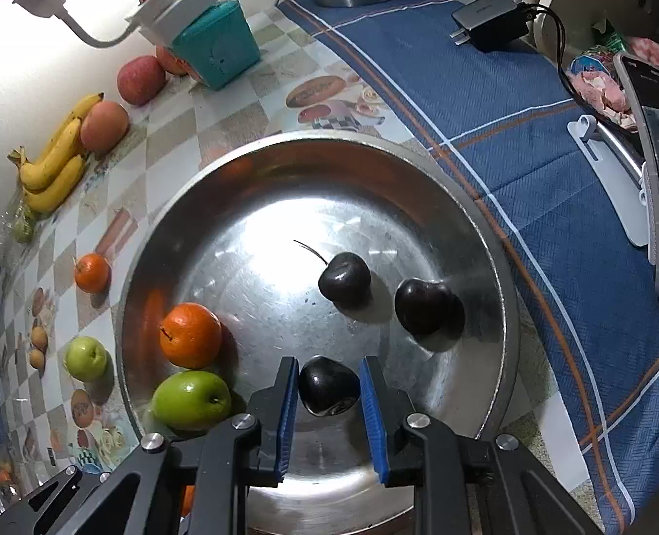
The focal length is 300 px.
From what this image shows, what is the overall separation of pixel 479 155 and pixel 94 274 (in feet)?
1.06

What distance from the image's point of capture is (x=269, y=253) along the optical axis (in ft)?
0.62

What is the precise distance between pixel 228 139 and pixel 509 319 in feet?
0.81

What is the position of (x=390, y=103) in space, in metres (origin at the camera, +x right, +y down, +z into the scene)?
(0.048, -0.129, 0.206)

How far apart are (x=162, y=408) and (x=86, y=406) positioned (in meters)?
0.16

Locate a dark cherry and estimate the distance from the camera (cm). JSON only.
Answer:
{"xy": [327, 384], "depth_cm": 11.1}

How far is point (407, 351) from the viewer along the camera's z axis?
150 mm

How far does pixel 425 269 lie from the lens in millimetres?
160

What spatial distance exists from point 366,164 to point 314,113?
0.09 meters

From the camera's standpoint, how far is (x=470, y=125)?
18.5cm

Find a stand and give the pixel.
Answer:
(615, 184)

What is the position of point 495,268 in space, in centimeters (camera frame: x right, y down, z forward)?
(7.6, -0.1, 12.1)

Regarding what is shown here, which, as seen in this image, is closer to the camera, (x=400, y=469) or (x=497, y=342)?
(x=400, y=469)

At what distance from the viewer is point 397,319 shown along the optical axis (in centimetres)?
15.7

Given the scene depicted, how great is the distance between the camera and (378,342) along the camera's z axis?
0.16 meters

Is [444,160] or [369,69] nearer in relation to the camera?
[444,160]

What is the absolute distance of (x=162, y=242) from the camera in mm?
187

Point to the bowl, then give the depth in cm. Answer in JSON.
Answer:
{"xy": [496, 257], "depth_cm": 12.2}

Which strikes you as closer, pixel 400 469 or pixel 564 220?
pixel 400 469

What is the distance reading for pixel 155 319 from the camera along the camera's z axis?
0.18m
